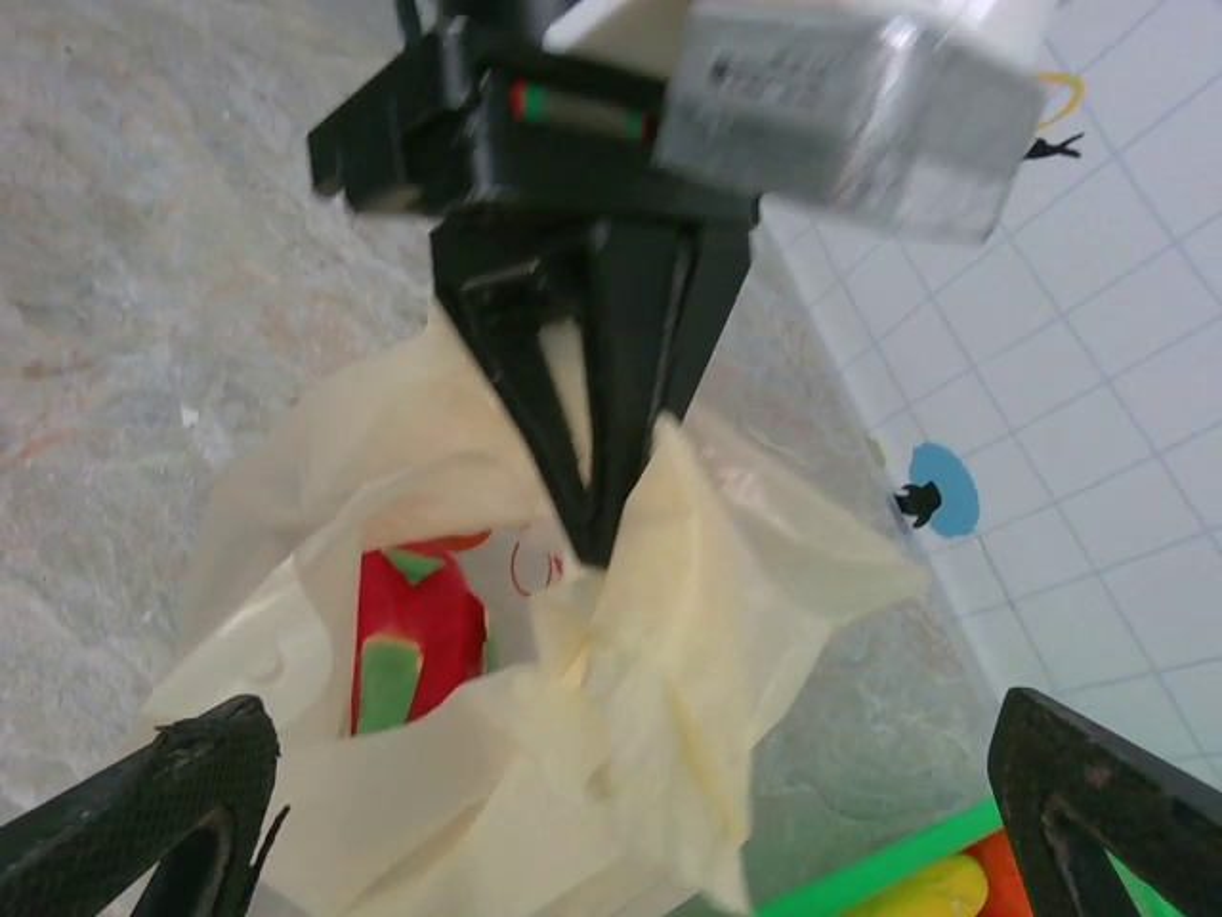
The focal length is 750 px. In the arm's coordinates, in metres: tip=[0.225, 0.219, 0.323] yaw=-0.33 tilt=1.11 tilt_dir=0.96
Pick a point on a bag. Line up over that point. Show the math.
Bag: pixel (707, 597)
Spot straight below the gripper: (414, 827)
Gap right in the picture: about 0.033 m
Gap up in the picture: about 0.037 m
Picture right, in the arm's axes = (cos(yaw), sin(yaw)) = (cos(-0.33), sin(-0.33)) = (0.946, -0.324)
Picture up, in the arm's axes = (-sin(yaw), cos(yaw)) = (0.324, 0.946)
Move = gap right * picture right + gap up * picture up = 0.033 * (0.946, -0.324) + 0.037 * (0.324, 0.946) = (0.043, 0.024) m
New position = tip + move = (0.225, 0.219) + (0.043, 0.024) = (0.268, 0.243) m
Distance to move = sqrt(0.043^2 + 0.024^2) = 0.049 m
Already lined up (within 0.02 m)? 0.049 >= 0.02, so no
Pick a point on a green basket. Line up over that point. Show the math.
Green basket: pixel (850, 887)
Spot straight below the gripper: (414, 827)
Gap right in the picture: about 0.240 m
Gap up in the picture: about 0.001 m
Picture right, in the arm's axes = (cos(yaw), sin(yaw)) = (cos(-0.33), sin(-0.33)) = (0.946, -0.324)
Picture up, in the arm's axes = (-sin(yaw), cos(yaw)) = (0.324, 0.946)
Move = gap right * picture right + gap up * picture up = 0.240 * (0.946, -0.324) + 0.001 * (0.324, 0.946) = (0.227, -0.077) m
New position = tip + move = (0.225, 0.219) + (0.227, -0.077) = (0.452, 0.142) m
Distance to move = sqrt(0.227^2 + (-0.077)^2) = 0.240 m
Already lined up (within 0.02 m)? 0.240 >= 0.02, so no
